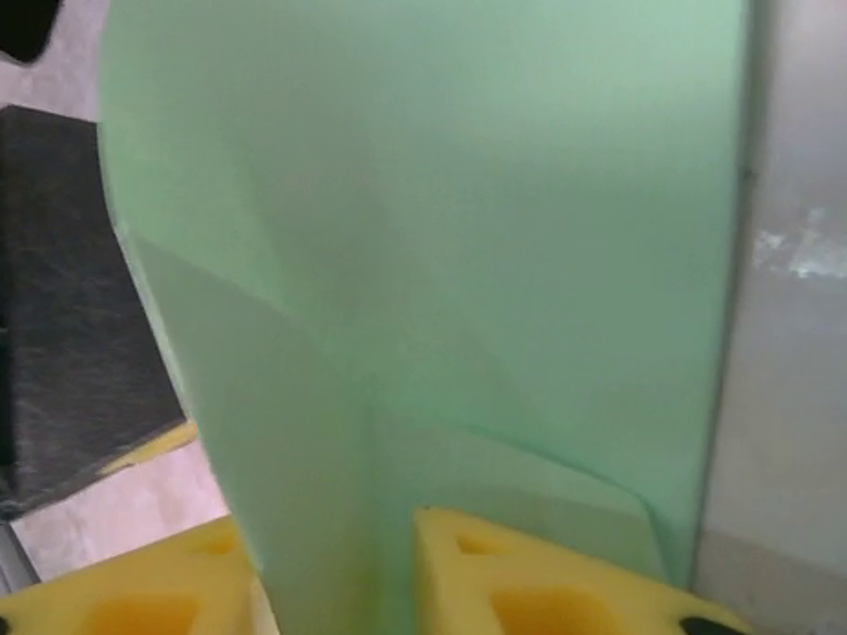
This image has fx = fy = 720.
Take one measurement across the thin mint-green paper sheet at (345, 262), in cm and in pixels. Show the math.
Actual size ≈ 6.9 cm
Endpoints: (130, 262), (729, 262)
Size in the image = 729 - 130 = 599 px
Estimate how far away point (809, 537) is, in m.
0.07
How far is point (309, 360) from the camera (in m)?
0.09
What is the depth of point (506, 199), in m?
0.09
